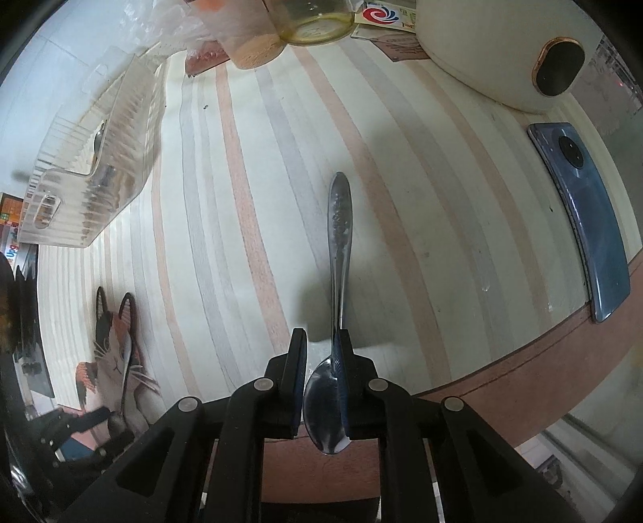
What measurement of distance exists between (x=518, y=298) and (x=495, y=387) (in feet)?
0.208

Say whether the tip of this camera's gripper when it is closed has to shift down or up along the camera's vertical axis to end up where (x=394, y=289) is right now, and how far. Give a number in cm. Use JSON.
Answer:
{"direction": "up", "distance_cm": 2.6}

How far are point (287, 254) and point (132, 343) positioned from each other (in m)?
0.196

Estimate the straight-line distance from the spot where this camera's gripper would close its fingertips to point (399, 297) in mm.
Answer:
56

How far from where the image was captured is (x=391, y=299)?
149mm

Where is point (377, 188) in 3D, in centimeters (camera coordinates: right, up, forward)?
(3.8, 5.7, 15.6)

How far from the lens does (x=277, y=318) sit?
0.165 meters

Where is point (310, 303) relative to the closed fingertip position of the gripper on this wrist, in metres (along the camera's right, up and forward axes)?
(-0.008, 0.017, 0.032)

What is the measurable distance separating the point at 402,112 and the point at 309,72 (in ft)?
0.330

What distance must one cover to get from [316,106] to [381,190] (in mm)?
95

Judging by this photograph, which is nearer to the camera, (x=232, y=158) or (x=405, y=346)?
(x=405, y=346)

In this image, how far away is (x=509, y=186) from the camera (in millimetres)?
134

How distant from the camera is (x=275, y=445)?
0.157 metres

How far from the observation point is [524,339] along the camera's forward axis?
0.409 ft

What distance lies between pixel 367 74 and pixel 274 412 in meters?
0.245

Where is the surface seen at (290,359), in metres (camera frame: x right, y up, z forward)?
(-0.011, -0.032, 0.088)

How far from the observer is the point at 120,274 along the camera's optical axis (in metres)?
0.205

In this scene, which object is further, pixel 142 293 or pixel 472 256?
pixel 142 293

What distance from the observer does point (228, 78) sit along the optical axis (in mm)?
199

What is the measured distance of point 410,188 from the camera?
0.151m

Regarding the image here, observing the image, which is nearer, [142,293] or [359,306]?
[359,306]

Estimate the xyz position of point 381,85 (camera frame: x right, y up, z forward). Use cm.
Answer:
(5.1, 15.9, 16.1)

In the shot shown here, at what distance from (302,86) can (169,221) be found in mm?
172

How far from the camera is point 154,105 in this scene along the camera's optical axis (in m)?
0.226

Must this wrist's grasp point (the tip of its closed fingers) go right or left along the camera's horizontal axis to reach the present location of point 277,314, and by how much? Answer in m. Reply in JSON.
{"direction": "left", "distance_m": 0.031}
